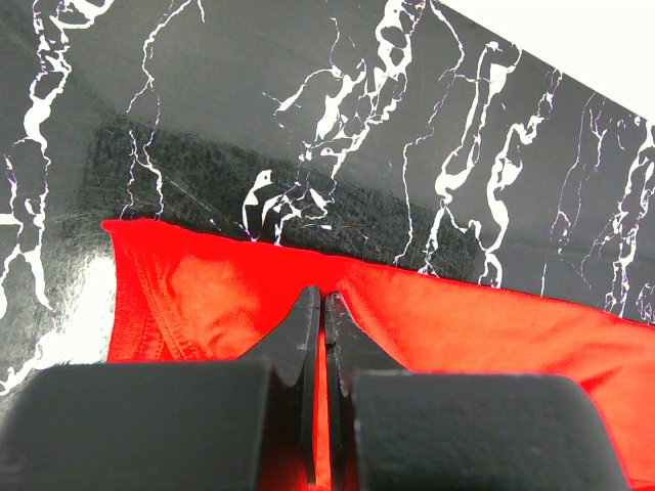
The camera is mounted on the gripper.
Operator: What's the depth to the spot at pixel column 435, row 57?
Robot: 23.9 centimeters
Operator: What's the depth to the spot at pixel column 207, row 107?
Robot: 20.1 centimeters
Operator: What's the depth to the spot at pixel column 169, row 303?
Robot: 20.0 centimeters
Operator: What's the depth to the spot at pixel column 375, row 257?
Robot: 24.3 centimeters
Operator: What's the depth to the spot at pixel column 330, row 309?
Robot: 12.0 centimeters
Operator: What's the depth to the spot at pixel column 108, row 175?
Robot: 19.1 centimeters
